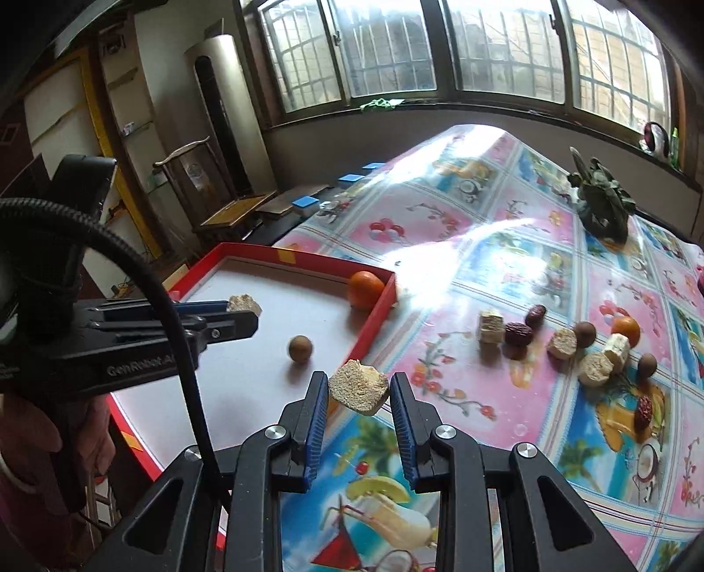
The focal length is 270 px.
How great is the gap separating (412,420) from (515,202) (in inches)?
16.22

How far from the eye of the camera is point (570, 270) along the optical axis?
0.794ft

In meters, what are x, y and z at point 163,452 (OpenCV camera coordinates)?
(-0.169, 0.124, 0.172)

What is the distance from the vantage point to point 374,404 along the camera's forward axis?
113mm

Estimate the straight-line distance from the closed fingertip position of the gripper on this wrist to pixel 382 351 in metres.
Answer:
0.10

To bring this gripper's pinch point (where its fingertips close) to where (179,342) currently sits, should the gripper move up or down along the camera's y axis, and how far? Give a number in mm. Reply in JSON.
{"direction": "up", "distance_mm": 30}

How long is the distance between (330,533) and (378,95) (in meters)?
1.78

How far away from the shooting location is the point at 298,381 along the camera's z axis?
0.693 ft

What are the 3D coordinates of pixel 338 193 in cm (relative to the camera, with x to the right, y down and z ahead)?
(-3.0, -21.8, 46.0)

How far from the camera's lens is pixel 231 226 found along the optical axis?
125.2 cm

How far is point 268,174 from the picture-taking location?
172.8 cm

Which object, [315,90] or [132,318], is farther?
[315,90]

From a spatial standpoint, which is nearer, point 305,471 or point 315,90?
point 305,471

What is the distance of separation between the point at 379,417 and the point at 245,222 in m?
1.42

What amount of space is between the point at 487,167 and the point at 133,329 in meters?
0.50

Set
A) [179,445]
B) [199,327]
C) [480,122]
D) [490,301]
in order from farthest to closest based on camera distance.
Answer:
[480,122] → [490,301] → [179,445] → [199,327]

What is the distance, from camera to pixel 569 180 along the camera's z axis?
0.34 meters

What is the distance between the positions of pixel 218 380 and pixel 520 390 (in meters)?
0.25

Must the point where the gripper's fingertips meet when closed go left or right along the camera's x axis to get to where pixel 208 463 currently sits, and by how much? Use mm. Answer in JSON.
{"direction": "left", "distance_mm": 41}

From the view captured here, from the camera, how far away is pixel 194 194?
1351 millimetres

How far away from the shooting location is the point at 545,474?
0.170ft

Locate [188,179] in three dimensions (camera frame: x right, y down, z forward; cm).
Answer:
(-100.6, -81.1, 127.4)

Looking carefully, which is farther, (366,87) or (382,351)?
(366,87)

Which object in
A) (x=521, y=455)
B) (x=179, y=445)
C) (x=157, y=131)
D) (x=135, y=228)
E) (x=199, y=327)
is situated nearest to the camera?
(x=521, y=455)

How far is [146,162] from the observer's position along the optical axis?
1187mm

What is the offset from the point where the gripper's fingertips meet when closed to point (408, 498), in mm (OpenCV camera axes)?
(32, 79, 9)

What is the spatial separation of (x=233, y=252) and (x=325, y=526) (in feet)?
1.14
